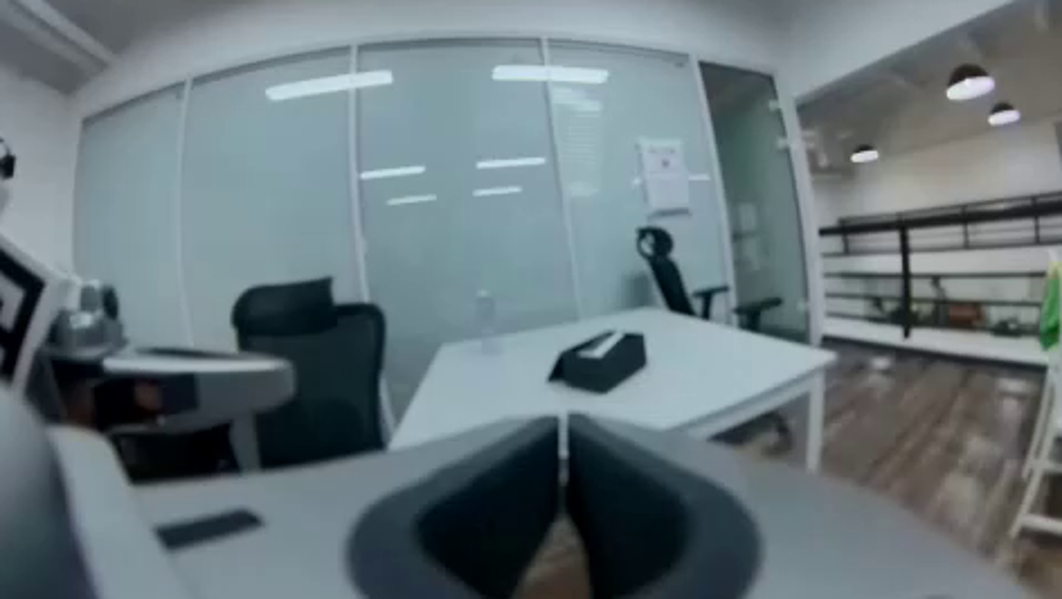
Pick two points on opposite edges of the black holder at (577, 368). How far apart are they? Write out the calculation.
True size ~ 22.2 cm
Opposite edges: (564, 382), (642, 342)
Size in pixels = sqrt((642 - 564)**2 + (382 - 342)**2) = 88 px
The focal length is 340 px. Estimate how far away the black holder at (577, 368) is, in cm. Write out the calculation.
Distance = focal length * true size / size in pixels = 340 * 22.2 / 88 = 85.8 cm
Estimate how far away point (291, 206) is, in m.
1.48
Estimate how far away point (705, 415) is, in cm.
58.3
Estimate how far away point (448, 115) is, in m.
1.72
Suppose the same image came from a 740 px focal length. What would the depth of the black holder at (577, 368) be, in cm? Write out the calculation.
Distance = focal length * true size / size in pixels = 740 * 22.2 / 88 = 186.7 cm
